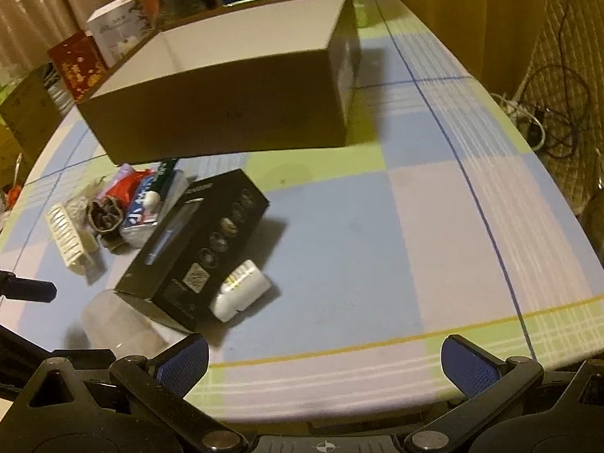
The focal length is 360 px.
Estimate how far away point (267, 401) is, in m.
0.228
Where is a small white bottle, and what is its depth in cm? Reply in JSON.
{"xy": [245, 284], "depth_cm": 25.8}
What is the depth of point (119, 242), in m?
0.327
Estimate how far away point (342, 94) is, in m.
0.347
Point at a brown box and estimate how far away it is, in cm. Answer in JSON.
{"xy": [263, 75], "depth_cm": 30.6}
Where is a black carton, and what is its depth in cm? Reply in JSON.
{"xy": [176, 275], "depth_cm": 22.6}
